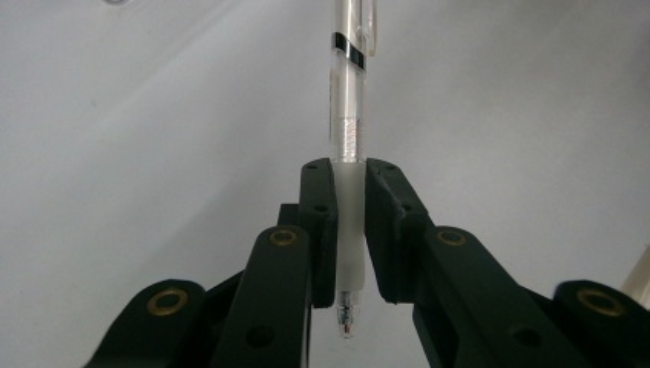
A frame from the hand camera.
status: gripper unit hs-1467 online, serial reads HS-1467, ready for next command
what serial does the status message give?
the serial is HS-1467.
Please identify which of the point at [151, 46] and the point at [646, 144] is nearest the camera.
The closer one is the point at [151, 46].
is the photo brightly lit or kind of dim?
it's kind of dim, with a greyish look overall.
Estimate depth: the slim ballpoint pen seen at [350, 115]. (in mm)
Roughly 102 mm.
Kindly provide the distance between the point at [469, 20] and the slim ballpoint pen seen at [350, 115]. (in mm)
That's roughly 148 mm.
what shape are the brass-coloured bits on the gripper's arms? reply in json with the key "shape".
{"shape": "ring"}
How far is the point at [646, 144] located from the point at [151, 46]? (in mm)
Estimated: 291 mm.
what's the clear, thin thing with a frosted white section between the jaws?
it's a pen.
